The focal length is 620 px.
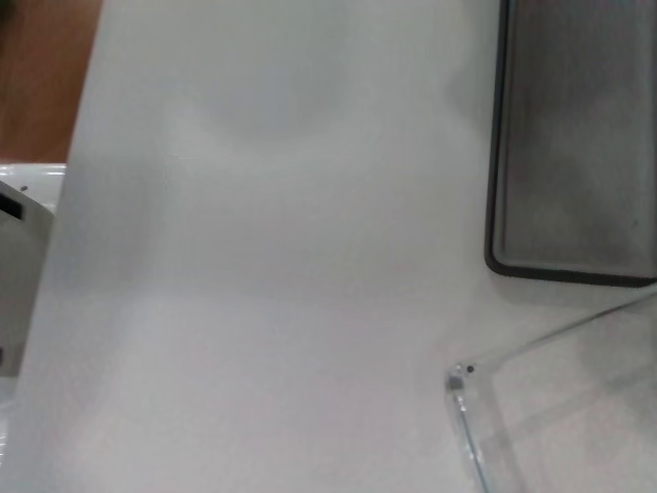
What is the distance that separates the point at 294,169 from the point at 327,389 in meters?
0.099

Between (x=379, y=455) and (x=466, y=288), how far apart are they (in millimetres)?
79

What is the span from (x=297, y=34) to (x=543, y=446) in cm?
21.5

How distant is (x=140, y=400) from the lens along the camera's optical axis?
0.265m

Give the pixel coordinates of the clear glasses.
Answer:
(464, 377)

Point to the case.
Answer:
(575, 135)

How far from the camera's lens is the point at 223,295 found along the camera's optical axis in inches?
10.68

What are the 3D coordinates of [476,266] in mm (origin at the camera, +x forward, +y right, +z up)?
(270, 62, -8)

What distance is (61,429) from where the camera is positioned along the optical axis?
0.869 feet

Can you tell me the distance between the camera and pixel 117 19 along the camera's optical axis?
0.308m

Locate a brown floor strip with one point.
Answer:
[41,72]

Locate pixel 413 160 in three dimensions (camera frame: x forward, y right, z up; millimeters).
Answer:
(282, 35, 40)

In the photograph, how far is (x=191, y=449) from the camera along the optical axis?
259 millimetres

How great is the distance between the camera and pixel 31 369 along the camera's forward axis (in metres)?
0.272

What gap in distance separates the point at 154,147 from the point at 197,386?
0.367ft

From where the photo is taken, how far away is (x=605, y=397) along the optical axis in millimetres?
259

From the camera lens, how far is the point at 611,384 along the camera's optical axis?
0.260 m
